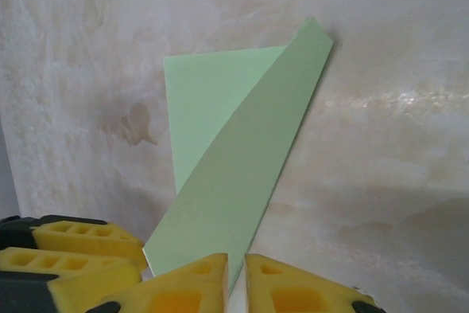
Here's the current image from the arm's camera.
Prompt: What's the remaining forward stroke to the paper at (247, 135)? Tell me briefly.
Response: The axial distance from the jaws to the paper at (247, 135) is 2.1 in.

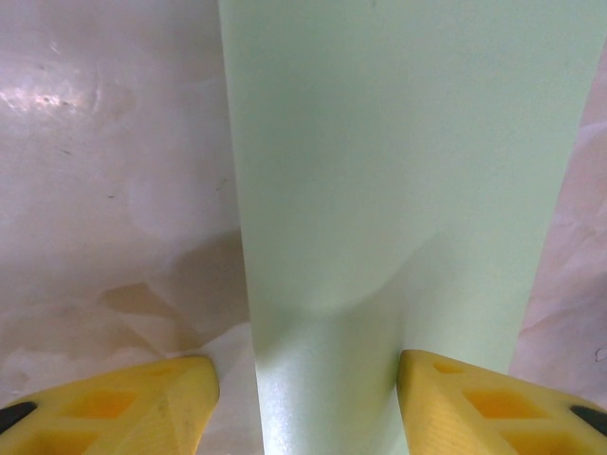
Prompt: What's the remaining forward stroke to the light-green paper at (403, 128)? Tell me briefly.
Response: The axial distance from the jaws to the light-green paper at (403, 128) is 0.3 in.

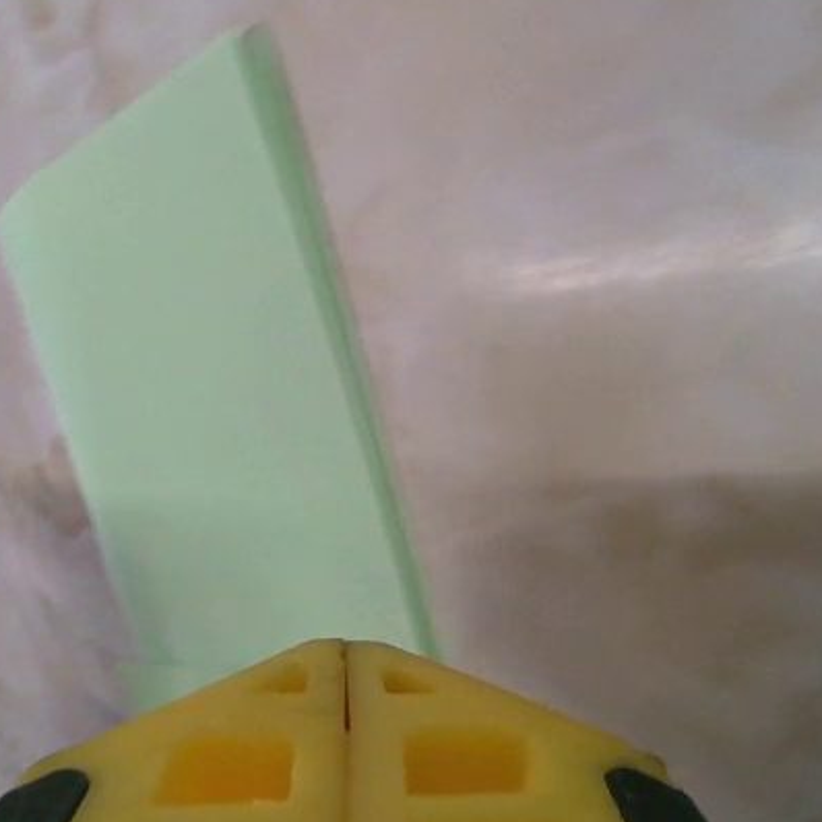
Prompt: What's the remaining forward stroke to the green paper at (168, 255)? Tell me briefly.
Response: The axial distance from the jaws to the green paper at (168, 255) is 2.6 in.

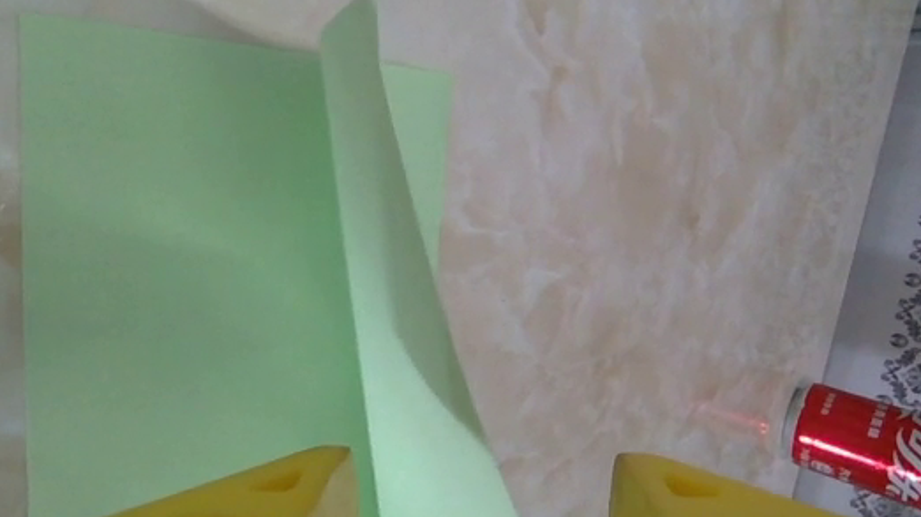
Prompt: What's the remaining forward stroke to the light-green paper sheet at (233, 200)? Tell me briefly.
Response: The axial distance from the jaws to the light-green paper sheet at (233, 200) is 2.2 in.

